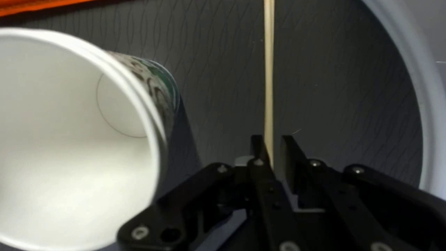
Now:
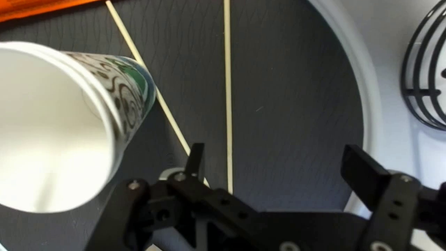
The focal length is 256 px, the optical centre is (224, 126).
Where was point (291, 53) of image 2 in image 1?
[340, 68]
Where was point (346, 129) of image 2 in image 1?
[399, 162]
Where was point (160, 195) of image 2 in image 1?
on the gripper
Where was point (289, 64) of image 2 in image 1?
[336, 81]
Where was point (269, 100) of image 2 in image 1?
[309, 122]
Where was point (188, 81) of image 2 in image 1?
[215, 93]
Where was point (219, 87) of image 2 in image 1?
[251, 102]
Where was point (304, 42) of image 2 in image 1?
[358, 56]
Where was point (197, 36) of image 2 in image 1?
[230, 42]
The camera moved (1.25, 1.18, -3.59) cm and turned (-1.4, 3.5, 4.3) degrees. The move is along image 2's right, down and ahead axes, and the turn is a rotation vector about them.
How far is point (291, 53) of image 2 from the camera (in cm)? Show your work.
Match in image 1: (340, 68)
Lens distortion: small
Without the rotation = (340, 68) rotated by (1.4, -3.5, -4.3) degrees = (318, 55)
Disparity in x = 318 - 291 = 27 px
Pixels from centre = 318 - 224 = 94 px
Depth = (focal length * move right - pixels from centre * move ahead) / disparity = (256 * 1.25 - 94 * (-3.59)) / 27 = (320 - (-337.46)) / 27 = 657.46 / 27 = 24.4 cm
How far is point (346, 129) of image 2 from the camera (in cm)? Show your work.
Match in image 1: (399, 162)
Lens distortion: small
Without the rotation = (399, 162) rotated by (1.4, -3.5, -4.3) degrees = (378, 142)
Disparity in x = 378 - 346 = 32 px
Pixels from centre = 378 - 224 = 154 px
Depth = (focal length * move right - pixels from centre * move ahead) / disparity = (256 * 1.25 - 154 * (-3.59)) / 32 = (320 - (-552.86)) / 32 = 872.86 / 32 = 27.3 cm
